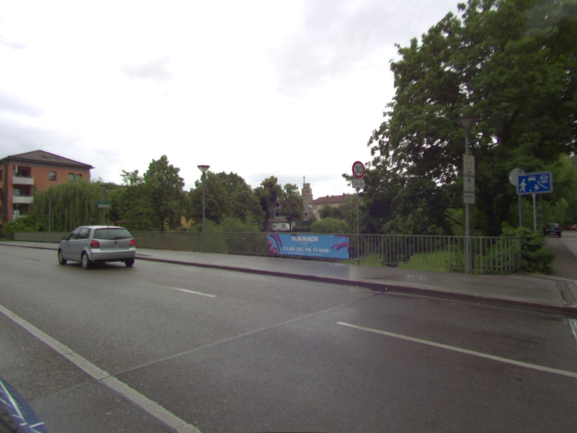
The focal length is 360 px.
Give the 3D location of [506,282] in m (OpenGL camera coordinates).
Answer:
(5.42, -1.58, -8.86)

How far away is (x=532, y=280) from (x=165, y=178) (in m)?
60.5

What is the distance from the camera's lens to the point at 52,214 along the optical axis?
44354 mm

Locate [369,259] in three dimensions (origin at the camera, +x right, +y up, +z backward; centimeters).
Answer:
(270, -139, -1187)

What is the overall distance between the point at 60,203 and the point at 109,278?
41.1 metres

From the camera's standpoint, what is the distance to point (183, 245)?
1929 centimetres

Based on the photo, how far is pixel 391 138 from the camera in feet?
68.4

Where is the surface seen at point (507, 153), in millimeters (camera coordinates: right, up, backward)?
(11164, 3131, -18194)

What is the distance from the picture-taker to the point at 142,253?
11972 mm

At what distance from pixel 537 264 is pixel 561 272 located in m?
0.93

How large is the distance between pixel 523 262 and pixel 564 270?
79.7 inches

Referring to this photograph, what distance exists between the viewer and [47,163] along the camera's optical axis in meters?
56.8

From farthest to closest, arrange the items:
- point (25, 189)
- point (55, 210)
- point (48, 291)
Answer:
1. point (25, 189)
2. point (55, 210)
3. point (48, 291)

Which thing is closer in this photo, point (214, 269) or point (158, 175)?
point (214, 269)

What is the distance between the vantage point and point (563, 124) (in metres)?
16.8

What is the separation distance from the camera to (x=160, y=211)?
5796cm

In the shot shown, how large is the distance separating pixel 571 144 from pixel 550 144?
0.88 metres

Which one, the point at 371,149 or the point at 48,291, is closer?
the point at 48,291

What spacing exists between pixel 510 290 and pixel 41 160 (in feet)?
217

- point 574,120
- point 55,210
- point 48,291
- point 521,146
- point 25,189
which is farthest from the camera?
point 25,189

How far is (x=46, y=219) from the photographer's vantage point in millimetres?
45079

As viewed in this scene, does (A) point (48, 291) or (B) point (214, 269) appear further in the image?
(B) point (214, 269)

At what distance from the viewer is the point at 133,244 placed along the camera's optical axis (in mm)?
11768
